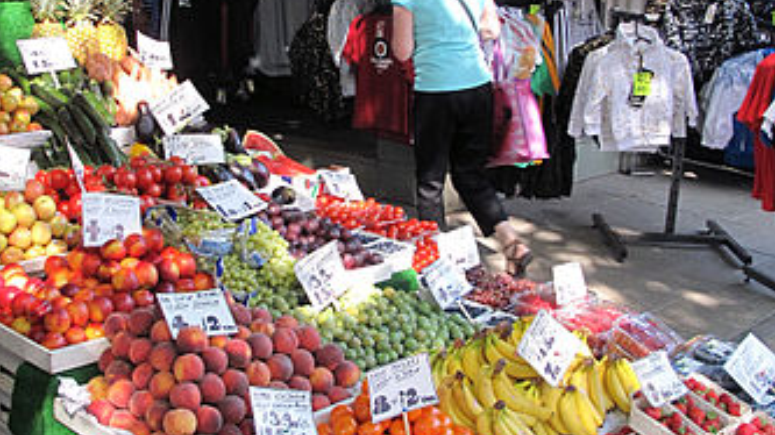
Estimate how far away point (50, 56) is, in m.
5.430
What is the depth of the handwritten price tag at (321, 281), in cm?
426.2
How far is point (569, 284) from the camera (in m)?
4.566
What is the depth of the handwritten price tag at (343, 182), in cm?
576.2
